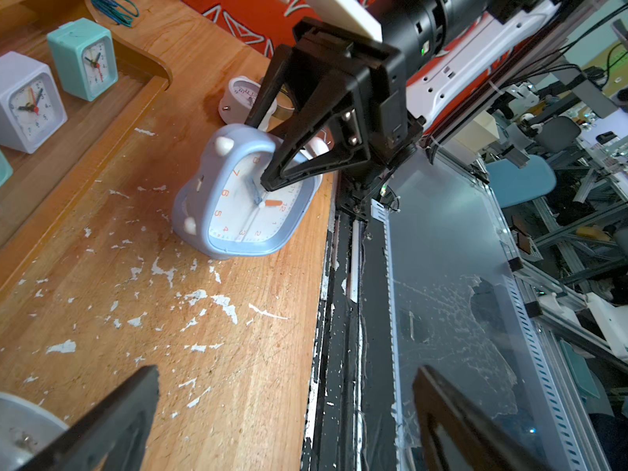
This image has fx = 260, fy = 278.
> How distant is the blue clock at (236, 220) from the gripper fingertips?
~6.2 inches
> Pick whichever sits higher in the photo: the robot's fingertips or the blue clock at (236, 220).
the blue clock at (236, 220)
